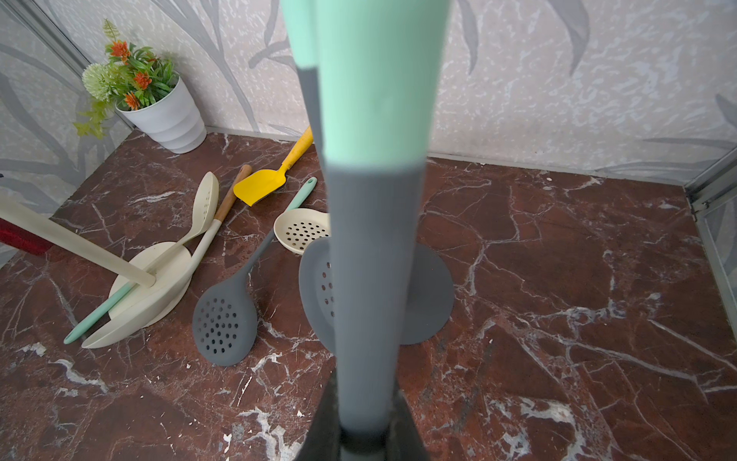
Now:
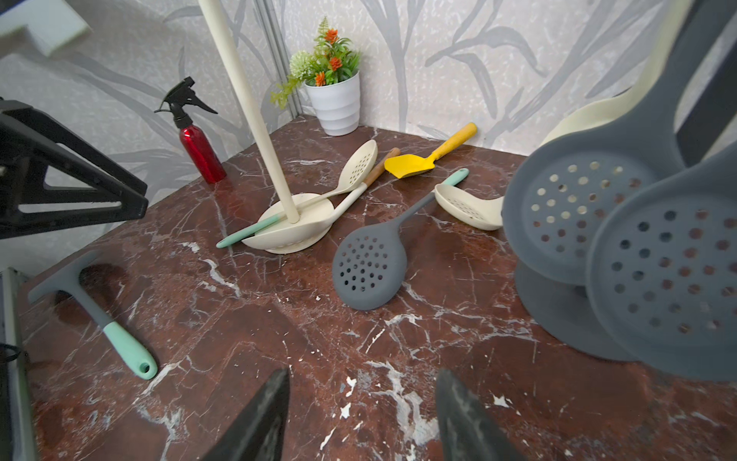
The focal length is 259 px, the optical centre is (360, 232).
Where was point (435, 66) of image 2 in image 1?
[259, 68]
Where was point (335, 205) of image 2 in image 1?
[191, 253]
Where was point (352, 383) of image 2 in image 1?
[229, 438]
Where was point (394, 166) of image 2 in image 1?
[244, 192]
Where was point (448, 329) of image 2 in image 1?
[303, 358]
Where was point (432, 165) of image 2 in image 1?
[283, 178]
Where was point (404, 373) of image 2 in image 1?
[270, 412]
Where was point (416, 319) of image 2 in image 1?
[277, 357]
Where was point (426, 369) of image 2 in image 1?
[287, 402]
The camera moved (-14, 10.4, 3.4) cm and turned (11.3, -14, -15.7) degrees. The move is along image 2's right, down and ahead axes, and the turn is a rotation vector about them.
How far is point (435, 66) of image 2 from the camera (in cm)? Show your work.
Same point in image 1: (259, 68)
Lens distortion: small, but non-square pixels can throw off triangulation
Depth ≈ 51.6 cm
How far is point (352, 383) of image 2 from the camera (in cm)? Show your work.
Same point in image 1: (229, 438)
Lens distortion: small, but non-square pixels can throw off triangulation
Depth ≈ 26.4 cm
